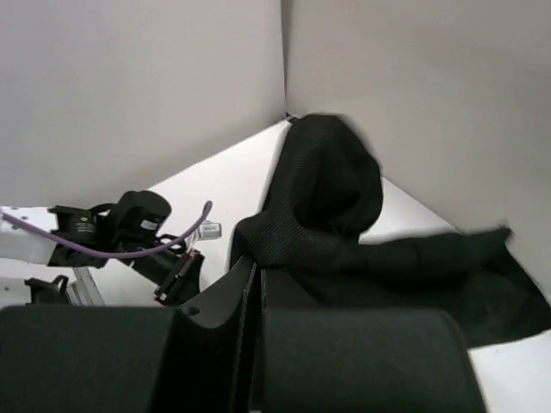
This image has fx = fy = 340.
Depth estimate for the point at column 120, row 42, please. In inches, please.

27.1in

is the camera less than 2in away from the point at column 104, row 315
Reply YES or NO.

YES

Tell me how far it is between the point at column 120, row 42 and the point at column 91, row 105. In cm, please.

14.7cm

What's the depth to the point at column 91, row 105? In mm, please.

728mm

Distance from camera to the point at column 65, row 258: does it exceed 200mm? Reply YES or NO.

YES

